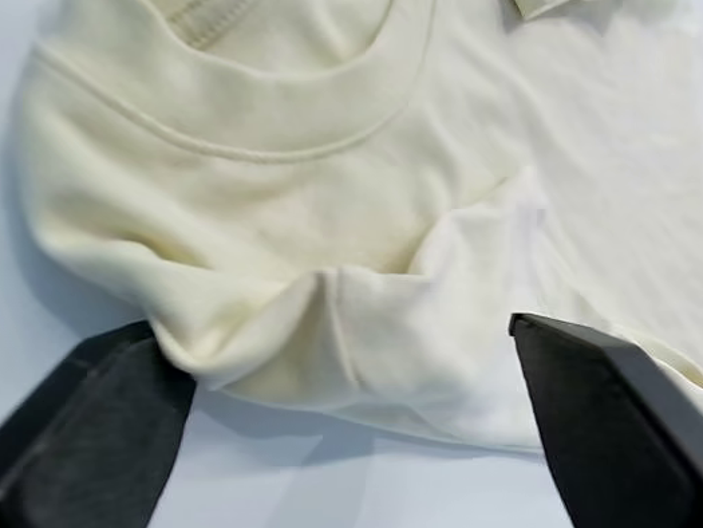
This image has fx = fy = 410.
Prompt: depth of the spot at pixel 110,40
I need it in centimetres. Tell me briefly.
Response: I'd estimate 8.5 centimetres.

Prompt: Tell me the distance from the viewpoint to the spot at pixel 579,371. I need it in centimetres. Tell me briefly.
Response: I'd estimate 7.1 centimetres.

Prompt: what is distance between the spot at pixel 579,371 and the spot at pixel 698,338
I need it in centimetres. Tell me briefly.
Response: It comes to 24.0 centimetres.

